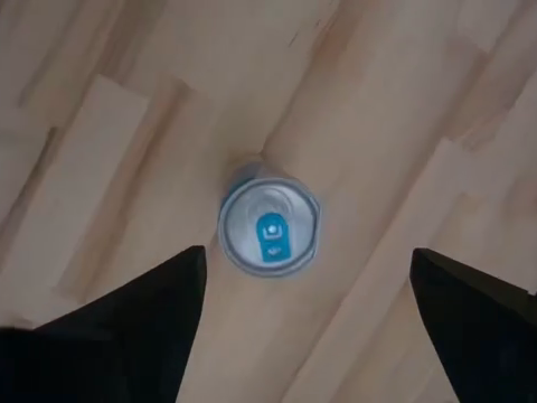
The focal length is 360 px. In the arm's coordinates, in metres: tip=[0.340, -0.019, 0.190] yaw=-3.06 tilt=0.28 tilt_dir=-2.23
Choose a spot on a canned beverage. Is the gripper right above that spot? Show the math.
Canned beverage: at (269, 217)
Where the gripper would land: (280, 226)
Gap right in the image ~ -0.006 m
Gap up in the image ~ 0.004 m
Image right, in the arm's axes = (cos(yaw), sin(yaw)) = (cos(-3.06), sin(-3.06)) = (-0.997, -0.082)
Image up, in the arm's axes = (-sin(yaw), cos(yaw)) = (0.082, -0.997)
Move = gap right * image right + gap up * image up = -0.006 * (-0.997, -0.082) + 0.004 * (0.082, -0.997) = (0.006, -0.003) m
New position = tip + move = (0.340, -0.019) + (0.006, -0.003) = (0.346, -0.022) m
Distance to move = sqrt(0.006**2 + (-0.003)**2) = 0.007 m
Lined up (within 0.02 m)? 0.007 < 0.02, so yes
